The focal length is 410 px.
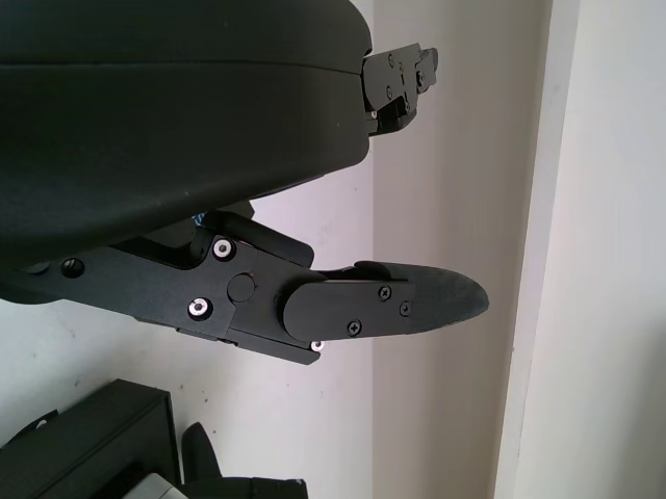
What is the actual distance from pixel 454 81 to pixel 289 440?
1.254 feet

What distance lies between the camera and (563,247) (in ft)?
1.487

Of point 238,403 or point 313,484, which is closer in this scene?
point 238,403

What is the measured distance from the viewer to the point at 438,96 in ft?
1.403

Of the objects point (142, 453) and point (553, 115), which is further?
point (553, 115)

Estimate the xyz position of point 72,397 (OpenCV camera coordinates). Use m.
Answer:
(-0.115, 0.067, 0.179)

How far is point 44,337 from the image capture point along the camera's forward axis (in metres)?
0.166

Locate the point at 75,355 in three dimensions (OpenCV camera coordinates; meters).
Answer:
(-0.114, 0.048, 0.179)

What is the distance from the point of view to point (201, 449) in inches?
8.75

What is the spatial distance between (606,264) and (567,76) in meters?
0.220

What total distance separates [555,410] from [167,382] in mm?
499

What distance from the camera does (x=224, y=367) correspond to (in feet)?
0.885

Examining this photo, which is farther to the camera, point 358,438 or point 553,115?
point 358,438

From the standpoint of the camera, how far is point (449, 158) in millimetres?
442

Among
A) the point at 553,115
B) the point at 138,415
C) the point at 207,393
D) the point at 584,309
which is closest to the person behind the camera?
the point at 138,415

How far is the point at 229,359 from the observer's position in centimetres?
27.4

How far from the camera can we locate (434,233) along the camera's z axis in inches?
18.56

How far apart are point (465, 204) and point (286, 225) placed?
0.222m

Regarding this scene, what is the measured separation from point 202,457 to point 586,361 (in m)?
0.467

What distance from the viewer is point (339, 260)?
41.8 cm

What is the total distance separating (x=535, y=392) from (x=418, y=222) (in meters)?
0.271

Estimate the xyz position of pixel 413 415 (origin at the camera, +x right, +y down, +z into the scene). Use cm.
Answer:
(11.0, 23.0, 55.3)

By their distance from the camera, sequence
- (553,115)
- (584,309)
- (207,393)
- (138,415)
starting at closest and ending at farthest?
(138,415)
(207,393)
(553,115)
(584,309)
